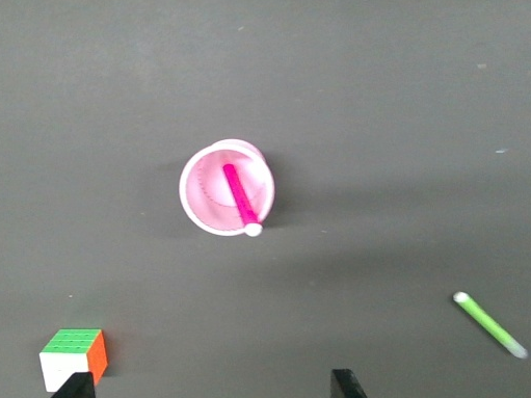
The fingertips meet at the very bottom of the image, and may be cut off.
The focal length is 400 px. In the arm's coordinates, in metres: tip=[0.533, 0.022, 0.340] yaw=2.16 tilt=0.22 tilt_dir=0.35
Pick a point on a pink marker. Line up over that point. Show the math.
Pink marker: at (249, 218)
Going straight down, the gripper lands at: (242, 231)
Offset right in the picture ≈ 0.008 m
Offset up in the picture ≈ 0.015 m
Picture right, in the arm's axes = (cos(yaw), sin(yaw)) = (cos(2.16), sin(2.16)) = (-0.556, 0.831)
Picture up, in the arm's axes = (-sin(yaw), cos(yaw)) = (-0.831, -0.556)
Move = offset right × picture right + offset up × picture up = 0.008 × (-0.556, 0.831) + 0.015 × (-0.831, -0.556) = (-0.017, -0.002) m
New position = tip + move = (0.533, 0.022) + (-0.017, -0.002) = (0.516, 0.020) m
Length of the move = √((-0.017)² + (-0.002)²) = 0.017 m
Lined up already (within 0.02 m)? 0.017 < 0.02, so yes
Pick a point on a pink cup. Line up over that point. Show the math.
Pink cup: at (210, 193)
Going straight down, the gripper lands at: (242, 231)
Offset right in the picture ≈ -0.042 m
Offset up in the picture ≈ 0.022 m
Picture right, in the arm's axes = (cos(yaw), sin(yaw)) = (cos(2.16), sin(2.16)) = (-0.556, 0.831)
Picture up, in the arm's axes = (-sin(yaw), cos(yaw)) = (-0.831, -0.556)
Move = offset right × picture right + offset up × picture up = -0.042 × (-0.556, 0.831) + 0.022 × (-0.831, -0.556) = (0.005, -0.047) m
New position = tip + move = (0.533, 0.022) + (0.005, -0.047) = (0.538, -0.025) m
Length of the move = √(0.005² + (-0.047)²) = 0.047 m
Lined up already (within 0.02 m)? 0.047 ≥ 0.02, so no
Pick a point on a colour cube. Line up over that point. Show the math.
Colour cube: at (76, 349)
Going straight down, the gripper lands at: (242, 231)
Offset right in the picture ≈ -0.219 m
Offset up in the picture ≈ -0.170 m
Picture right, in the arm's axes = (cos(yaw), sin(yaw)) = (cos(2.16), sin(2.16)) = (-0.556, 0.831)
Picture up, in the arm's axes = (-sin(yaw), cos(yaw)) = (-0.831, -0.556)
Move = offset right × picture right + offset up × picture up = -0.219 × (-0.556, 0.831) + (-0.170) × (-0.831, -0.556) = (0.263, -0.087) m
New position = tip + move = (0.533, 0.022) + (0.263, -0.087) = (0.796, -0.065) m
Length of the move = √(0.263² + (-0.087)²) = 0.277 m
Lined up already (within 0.02 m)? 0.277 ≥ 0.02, so no
